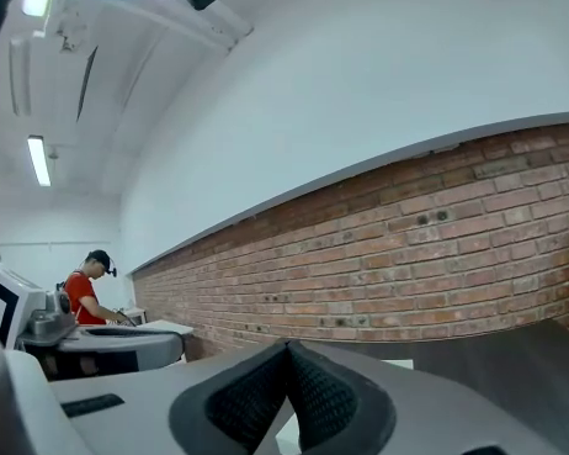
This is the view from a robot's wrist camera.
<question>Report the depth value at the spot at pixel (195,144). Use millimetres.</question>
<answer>About 1256 mm.</answer>
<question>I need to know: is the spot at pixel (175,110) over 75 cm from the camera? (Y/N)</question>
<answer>Y</answer>
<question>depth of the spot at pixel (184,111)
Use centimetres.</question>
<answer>Somewhere near 147.6 cm.</answer>
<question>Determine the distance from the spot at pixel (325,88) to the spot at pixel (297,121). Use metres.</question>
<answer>approx 0.183 m</answer>
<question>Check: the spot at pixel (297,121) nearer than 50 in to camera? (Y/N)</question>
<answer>Y</answer>
